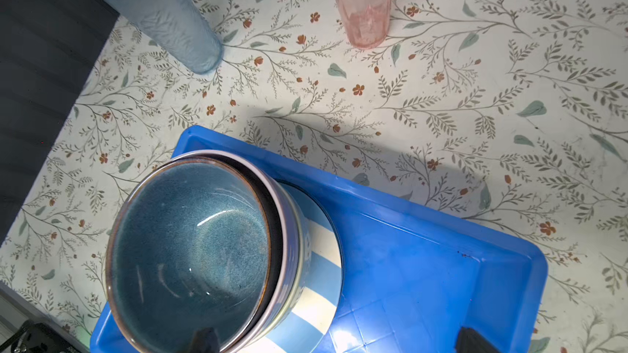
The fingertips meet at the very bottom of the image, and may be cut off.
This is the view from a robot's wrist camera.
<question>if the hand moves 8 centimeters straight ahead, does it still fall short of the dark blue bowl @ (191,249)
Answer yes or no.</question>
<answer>yes</answer>
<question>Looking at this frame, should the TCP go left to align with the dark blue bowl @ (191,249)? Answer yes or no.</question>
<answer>yes</answer>
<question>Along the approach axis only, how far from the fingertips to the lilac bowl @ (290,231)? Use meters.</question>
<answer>0.094 meters</answer>
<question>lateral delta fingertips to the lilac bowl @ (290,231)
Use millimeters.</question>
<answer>left 34 millimeters</answer>
